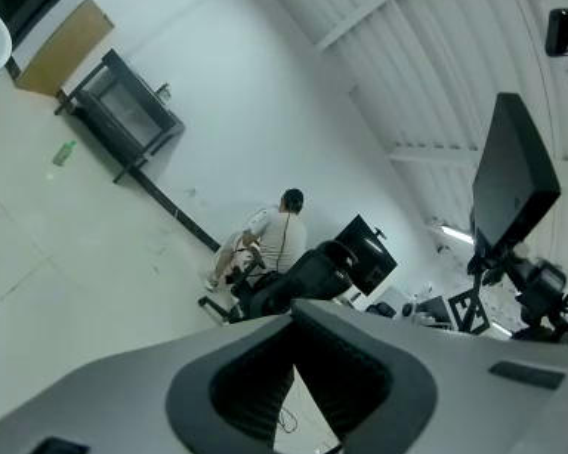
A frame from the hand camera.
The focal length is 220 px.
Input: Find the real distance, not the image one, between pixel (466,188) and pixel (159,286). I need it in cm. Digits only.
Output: 346.8
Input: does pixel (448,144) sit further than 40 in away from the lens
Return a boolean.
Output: true
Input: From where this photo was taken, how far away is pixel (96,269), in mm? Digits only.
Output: 1072
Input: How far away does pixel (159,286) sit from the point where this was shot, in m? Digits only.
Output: 1.479
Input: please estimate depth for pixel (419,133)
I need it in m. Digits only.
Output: 2.332
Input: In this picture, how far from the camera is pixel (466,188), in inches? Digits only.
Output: 93.0
